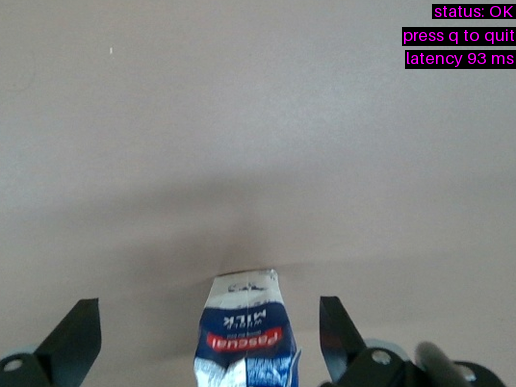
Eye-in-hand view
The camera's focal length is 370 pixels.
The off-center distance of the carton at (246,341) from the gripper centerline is 0.02 m right.
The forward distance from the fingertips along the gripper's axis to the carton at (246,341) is 0.09 m.
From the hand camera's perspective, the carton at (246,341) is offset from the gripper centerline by 0.08 m down.
